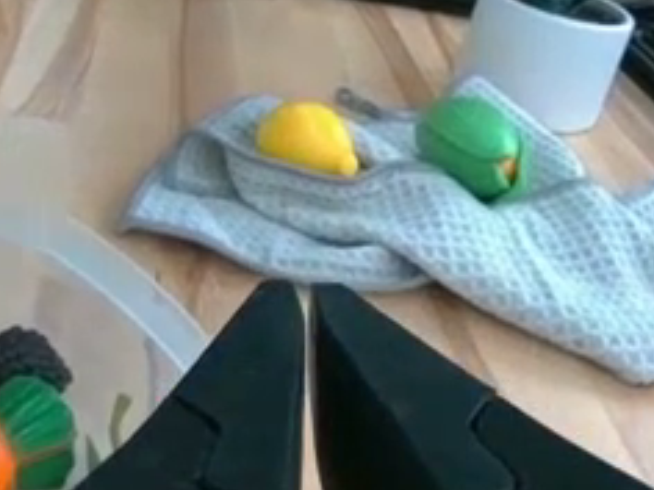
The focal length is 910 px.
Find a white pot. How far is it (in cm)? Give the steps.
Position in the image: (550, 56)
Opposite edges: (472, 29), (617, 77)
Span in the image = sqrt((617 - 472)^2 + (77 - 29)^2) = 153 px
Physical span ≈ 9.6 cm
Depth = focal length * physical span / span in the image = 910 * 9.6 / 153 = 57.1 cm
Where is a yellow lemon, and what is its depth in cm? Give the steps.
Position in the image: (303, 131)
Opposite edges: (262, 123), (351, 145)
Span in the image = sqrt((351 - 262)^2 + (145 - 123)^2) = 92 px
Physical span ≈ 4.3 cm
Depth = focal length * physical span / span in the image = 910 * 4.3 / 92 = 42.5 cm
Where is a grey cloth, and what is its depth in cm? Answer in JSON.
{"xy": [635, 275], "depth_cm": 40.3}
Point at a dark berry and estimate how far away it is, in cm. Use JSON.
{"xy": [12, 352], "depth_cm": 27.5}
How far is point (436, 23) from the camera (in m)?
0.726
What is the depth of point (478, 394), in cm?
7.5
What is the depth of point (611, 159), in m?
0.558
